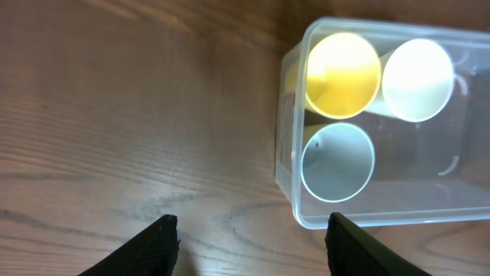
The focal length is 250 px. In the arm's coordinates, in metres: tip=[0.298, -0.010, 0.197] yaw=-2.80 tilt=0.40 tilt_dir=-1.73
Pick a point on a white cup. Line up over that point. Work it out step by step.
White cup: at (412, 98)
Spot straight below the gripper: (211, 147)
Offset right in the image ≈ 0.197 m
Offset up in the image ≈ 0.059 m
Image right, in the arm's axes = (cos(yaw), sin(yaw)) = (cos(-2.80), sin(-2.80)) = (-0.942, -0.335)
Image up, in the arm's axes = (-sin(yaw), cos(yaw)) = (0.335, -0.942)
Move = offset right · image right + offset up · image up = 0.197 · (-0.942, -0.335) + 0.059 · (0.335, -0.942) = (-0.166, -0.122) m
Goal = tip + move = (0.298, -0.010) + (-0.166, -0.122) = (0.132, -0.132) m
Length of the move = √((-0.166)² + (-0.122)²) = 0.206 m
Already lined up (within 0.02 m)? 0.206 ≥ 0.02, so no
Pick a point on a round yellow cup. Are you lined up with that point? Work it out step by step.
Round yellow cup: at (344, 65)
Spot straight below the gripper: (211, 147)
Offset right in the image ≈ 0.147 m
Offset up in the image ≈ 0.097 m
Image right, in the arm's axes = (cos(yaw), sin(yaw)) = (cos(-2.80), sin(-2.80)) = (-0.942, -0.335)
Image up, in the arm's axes = (-sin(yaw), cos(yaw)) = (0.335, -0.942)
Move = offset right · image right + offset up · image up = 0.147 · (-0.942, -0.335) + 0.097 · (0.335, -0.942) = (-0.106, -0.141) m
Goal = tip + move = (0.298, -0.010) + (-0.106, -0.141) = (0.192, -0.151) m
Length of the move = √((-0.106)² + (-0.141)²) = 0.176 m
Lined up (within 0.02 m)? 0.176 ≥ 0.02, so no
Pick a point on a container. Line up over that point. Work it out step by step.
Container: at (427, 187)
Spot straight below the gripper: (211, 147)
Offset right in the image ≈ 0.321 m
Offset up in the image ≈ -0.065 m
Image right, in the arm's axes = (cos(yaw), sin(yaw)) = (cos(-2.80), sin(-2.80)) = (-0.942, -0.335)
Image up, in the arm's axes = (-sin(yaw), cos(yaw)) = (0.335, -0.942)
Move = offset right · image right + offset up · image up = 0.321 · (-0.942, -0.335) + (-0.065) · (0.335, -0.942) = (-0.324, -0.046) m
Goal = tip + move = (0.298, -0.010) + (-0.324, -0.046) = (-0.026, -0.056) m
Length of the move = √((-0.324)² + (-0.046)²) = 0.327 m
Already lined up (within 0.02 m)? 0.327 ≥ 0.02, so no
